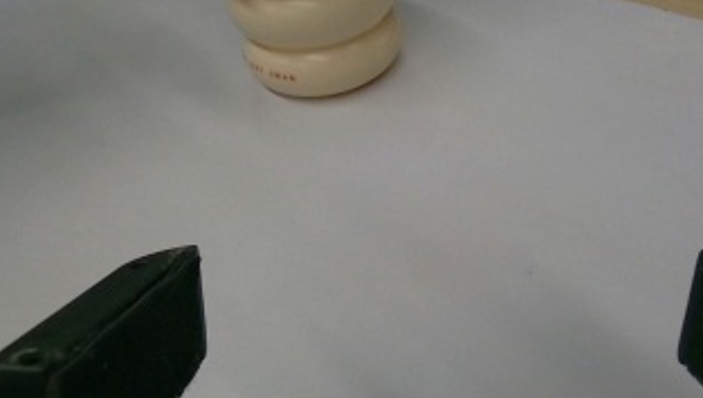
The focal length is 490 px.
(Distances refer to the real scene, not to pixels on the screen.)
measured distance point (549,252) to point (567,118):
9.7 cm
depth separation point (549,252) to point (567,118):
6.0 cm
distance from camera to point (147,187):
28.0 cm
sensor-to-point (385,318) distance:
19.7 cm
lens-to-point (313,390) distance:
18.1 cm
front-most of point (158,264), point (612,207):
Point (158,264)
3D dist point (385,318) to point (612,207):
11.5 cm
